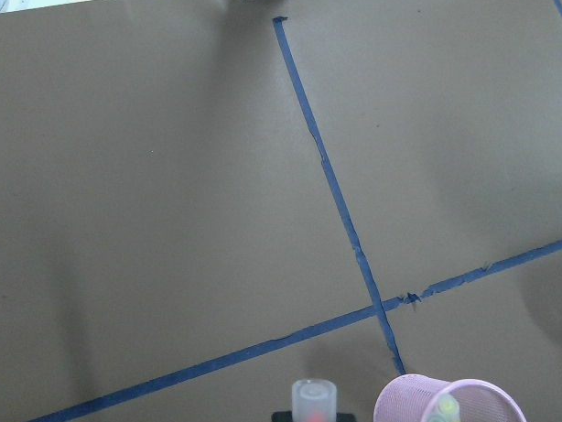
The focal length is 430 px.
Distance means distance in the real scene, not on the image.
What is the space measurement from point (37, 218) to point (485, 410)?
1.386ft

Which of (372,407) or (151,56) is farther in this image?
(151,56)

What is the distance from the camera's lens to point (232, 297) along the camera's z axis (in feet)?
1.31

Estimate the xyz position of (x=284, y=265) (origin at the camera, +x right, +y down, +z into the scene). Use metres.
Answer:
(0.003, 0.053, 0.417)

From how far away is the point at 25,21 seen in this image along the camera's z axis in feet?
1.45

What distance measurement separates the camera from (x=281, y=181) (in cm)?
44.1

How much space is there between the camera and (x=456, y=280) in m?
0.44

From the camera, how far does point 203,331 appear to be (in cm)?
38.8

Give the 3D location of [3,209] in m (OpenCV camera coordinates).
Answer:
(-0.253, -0.002, 0.389)

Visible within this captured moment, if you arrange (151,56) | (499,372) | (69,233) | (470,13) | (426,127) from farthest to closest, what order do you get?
(470,13), (426,127), (151,56), (499,372), (69,233)

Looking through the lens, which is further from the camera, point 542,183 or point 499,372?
point 542,183

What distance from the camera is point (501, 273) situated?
0.45 metres

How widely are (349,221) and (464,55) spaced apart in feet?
0.89

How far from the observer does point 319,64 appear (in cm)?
48.7

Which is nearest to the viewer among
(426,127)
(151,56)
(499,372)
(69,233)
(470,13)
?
(69,233)

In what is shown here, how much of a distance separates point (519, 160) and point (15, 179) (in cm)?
53.8

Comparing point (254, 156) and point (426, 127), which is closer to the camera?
point (254, 156)

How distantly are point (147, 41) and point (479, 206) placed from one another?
404 millimetres

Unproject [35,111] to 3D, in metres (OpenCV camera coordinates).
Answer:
(-0.241, -0.098, 0.419)

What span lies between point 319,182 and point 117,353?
251 millimetres

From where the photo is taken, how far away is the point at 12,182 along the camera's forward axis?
397mm

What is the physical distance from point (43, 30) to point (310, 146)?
0.30 metres

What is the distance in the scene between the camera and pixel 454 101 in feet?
1.66
